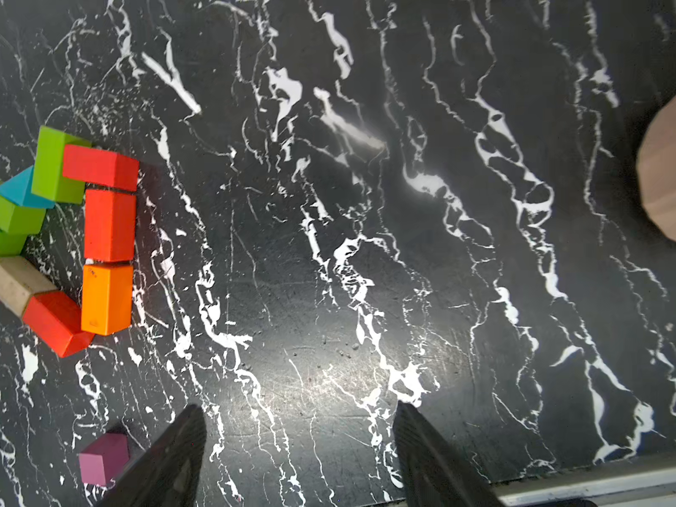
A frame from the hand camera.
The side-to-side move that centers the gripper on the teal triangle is 28cm to the left.
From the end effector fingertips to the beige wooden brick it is 35cm.
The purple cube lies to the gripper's left.
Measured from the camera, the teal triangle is 28cm away.
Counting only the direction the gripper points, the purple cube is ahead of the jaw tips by 10cm.
